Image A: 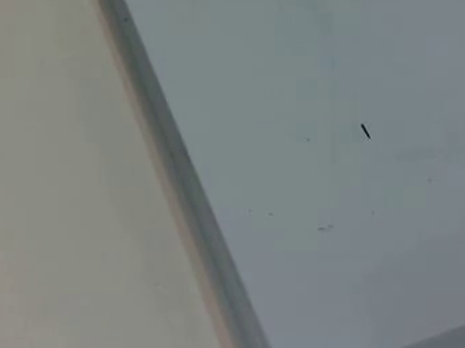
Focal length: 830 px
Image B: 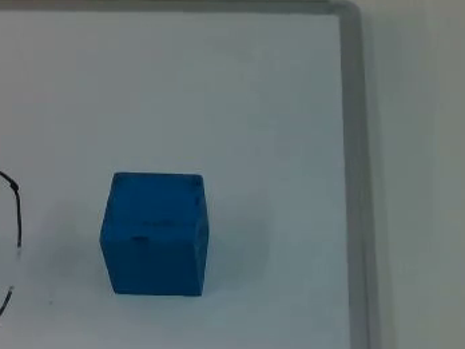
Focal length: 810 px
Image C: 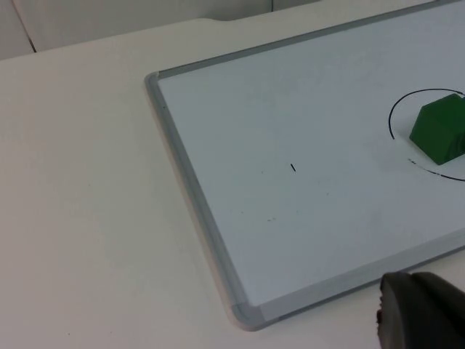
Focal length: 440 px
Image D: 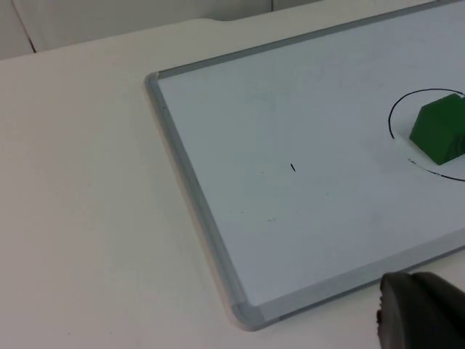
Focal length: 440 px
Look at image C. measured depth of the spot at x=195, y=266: 43.1 cm.
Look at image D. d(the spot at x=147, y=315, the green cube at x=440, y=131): 35.2 cm.
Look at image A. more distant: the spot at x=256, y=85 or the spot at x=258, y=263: The spot at x=256, y=85.
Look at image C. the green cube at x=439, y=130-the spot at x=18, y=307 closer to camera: The spot at x=18, y=307.
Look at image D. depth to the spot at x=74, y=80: 63.3 cm.
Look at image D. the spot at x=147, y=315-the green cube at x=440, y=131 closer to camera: The spot at x=147, y=315.
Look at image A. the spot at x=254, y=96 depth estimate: 52.8 cm.
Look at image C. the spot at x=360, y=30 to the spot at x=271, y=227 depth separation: 22.8 cm.
